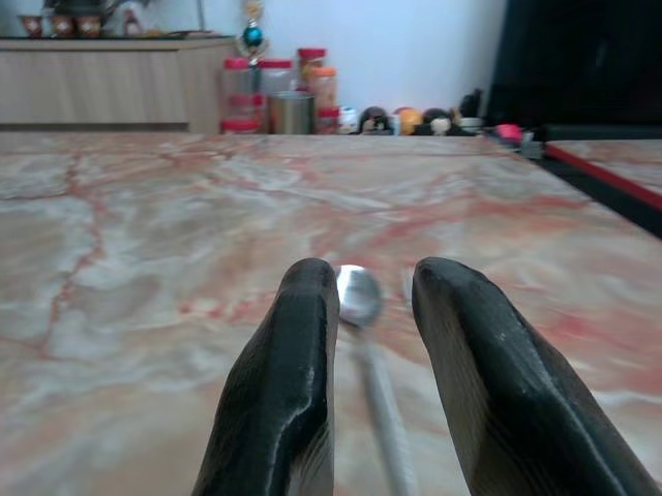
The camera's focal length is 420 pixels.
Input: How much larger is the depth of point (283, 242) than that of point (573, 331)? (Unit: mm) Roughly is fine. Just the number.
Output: 118
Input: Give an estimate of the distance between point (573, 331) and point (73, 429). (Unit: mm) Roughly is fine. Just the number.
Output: 305
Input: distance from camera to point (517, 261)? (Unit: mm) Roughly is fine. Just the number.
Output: 369
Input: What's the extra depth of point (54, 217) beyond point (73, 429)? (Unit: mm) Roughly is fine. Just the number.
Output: 241
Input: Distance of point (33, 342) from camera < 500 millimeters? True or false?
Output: true
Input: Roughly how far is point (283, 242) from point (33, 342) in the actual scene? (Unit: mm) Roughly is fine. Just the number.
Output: 208
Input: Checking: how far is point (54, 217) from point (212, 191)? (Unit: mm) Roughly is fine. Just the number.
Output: 172
